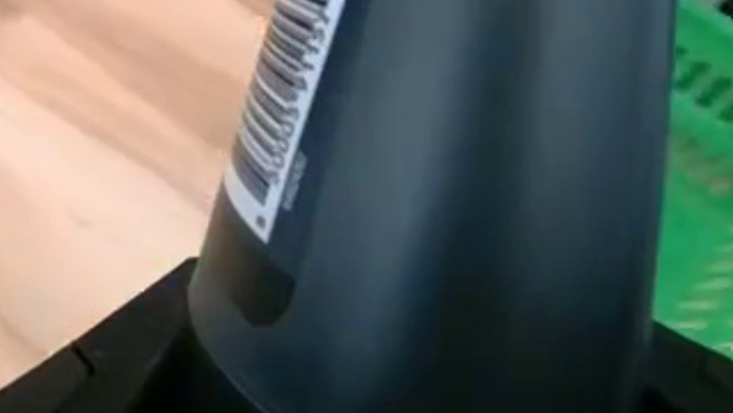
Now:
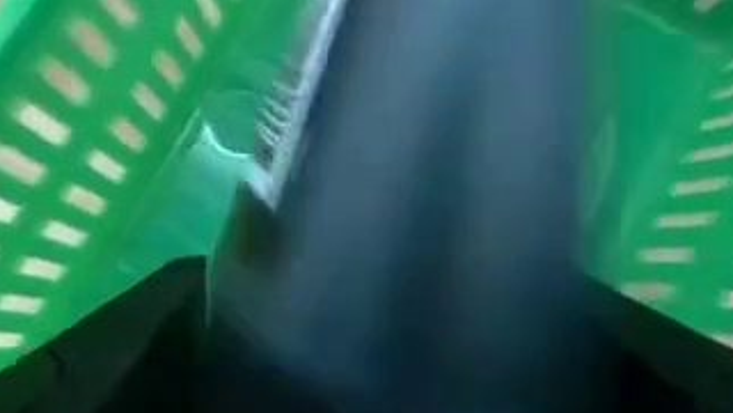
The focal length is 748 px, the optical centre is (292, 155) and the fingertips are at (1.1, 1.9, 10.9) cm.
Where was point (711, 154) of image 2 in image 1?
[712, 286]
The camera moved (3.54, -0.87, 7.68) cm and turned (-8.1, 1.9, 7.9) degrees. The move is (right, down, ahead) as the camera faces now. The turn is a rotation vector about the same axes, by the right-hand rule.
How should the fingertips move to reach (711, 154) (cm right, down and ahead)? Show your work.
Same point in image 1: (712, 286)
Lens distortion: small
With the camera's turn undone = (712, 286) rotated by (8.1, -1.9, -7.9) degrees = (683, 123)
Disparity in y = 123 - 154 = -31 px
Pixels from centre = 123 - 155 = -32 px
Depth = (focal length * move down - pixels from centre * move ahead) / disparity = (748 * (-0.87) - (-32) * 7.68) / (-31) = (-650.76 - (-245.76)) / (-31) = -405 / (-31) = 13.1 cm
Right of the camera = (x - centre x) * depth / focal length = (711 - 292) * 13.1 / 748 = 7.3 cm
Down from the camera = (y - centre y) * depth / focal length = (154 - 155) * 13.1 / 748 = 0.0 cm
Offset = (right, down, depth) - fingertips = (7.3, 0.0, 13.1) - (1.1, 1.9, 10.9) = (6.2, -1.9, 2.2) cm
Between the fingers? no
